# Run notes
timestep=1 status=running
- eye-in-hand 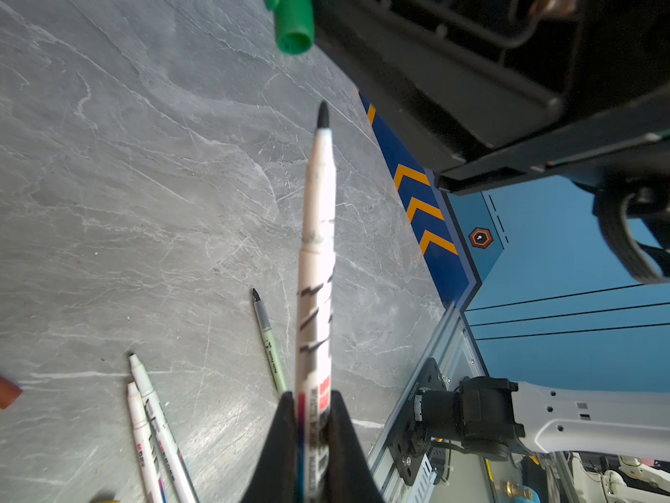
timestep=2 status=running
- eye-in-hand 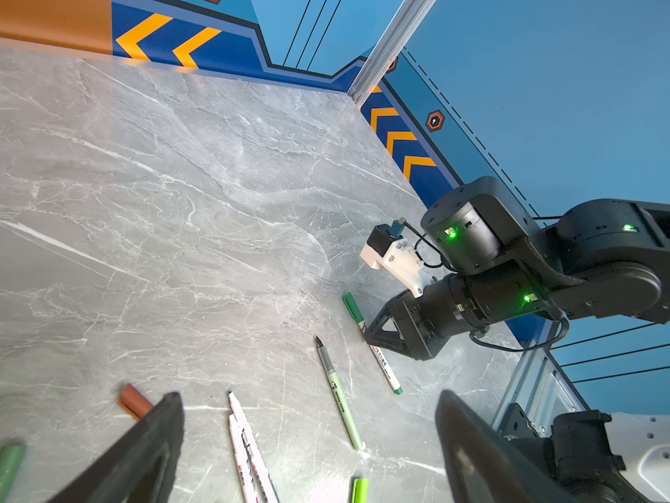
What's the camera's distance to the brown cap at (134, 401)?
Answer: 0.222 metres.
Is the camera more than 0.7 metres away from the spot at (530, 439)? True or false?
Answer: False.
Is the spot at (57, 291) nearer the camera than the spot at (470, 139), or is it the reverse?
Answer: The spot at (57, 291).
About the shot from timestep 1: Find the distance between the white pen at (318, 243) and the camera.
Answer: 0.075 metres.
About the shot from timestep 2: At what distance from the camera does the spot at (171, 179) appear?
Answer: 0.344 metres.
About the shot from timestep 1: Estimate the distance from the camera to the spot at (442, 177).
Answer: 0.136 metres.
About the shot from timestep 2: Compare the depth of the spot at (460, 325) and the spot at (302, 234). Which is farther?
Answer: The spot at (302, 234).
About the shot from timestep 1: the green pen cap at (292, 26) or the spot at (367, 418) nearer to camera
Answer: The green pen cap at (292, 26).
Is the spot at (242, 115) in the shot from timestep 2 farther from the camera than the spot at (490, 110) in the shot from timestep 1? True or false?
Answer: True.
